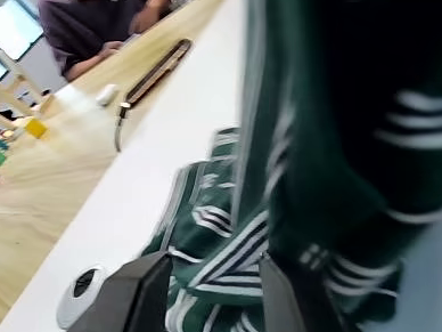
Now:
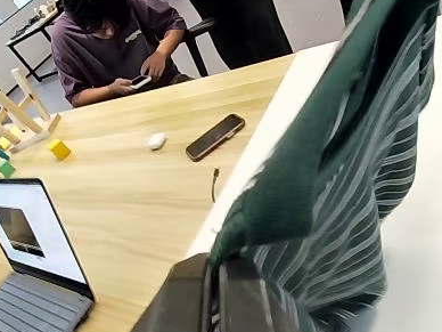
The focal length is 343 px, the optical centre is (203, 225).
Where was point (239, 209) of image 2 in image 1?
moved
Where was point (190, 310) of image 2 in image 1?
on the gripper
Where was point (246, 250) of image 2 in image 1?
on the gripper
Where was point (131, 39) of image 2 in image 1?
out of view
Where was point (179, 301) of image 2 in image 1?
on the gripper
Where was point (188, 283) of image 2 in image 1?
on the gripper
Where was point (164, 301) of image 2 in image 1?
on the gripper
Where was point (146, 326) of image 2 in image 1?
on the gripper
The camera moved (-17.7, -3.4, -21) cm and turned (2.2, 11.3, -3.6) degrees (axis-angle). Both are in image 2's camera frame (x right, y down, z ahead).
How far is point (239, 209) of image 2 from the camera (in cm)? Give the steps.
Match in image 1: it moved, so can't triangulate
Estimated depth ≈ 8.8 cm
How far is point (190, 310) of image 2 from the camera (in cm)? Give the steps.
Match in image 1: it moves with the camera, so can't triangulate
Estimated depth ≈ 6.9 cm
